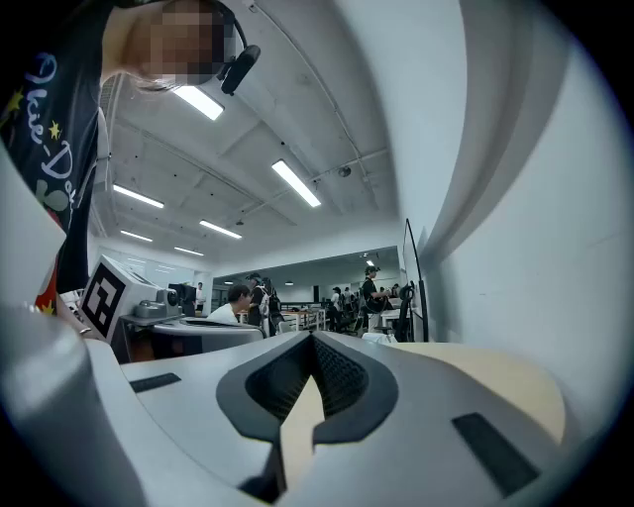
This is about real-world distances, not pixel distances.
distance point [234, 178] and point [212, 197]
They're about 1.02 metres apart.

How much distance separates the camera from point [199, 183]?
2.60 metres.

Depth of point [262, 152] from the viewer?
2.09 metres from the camera.

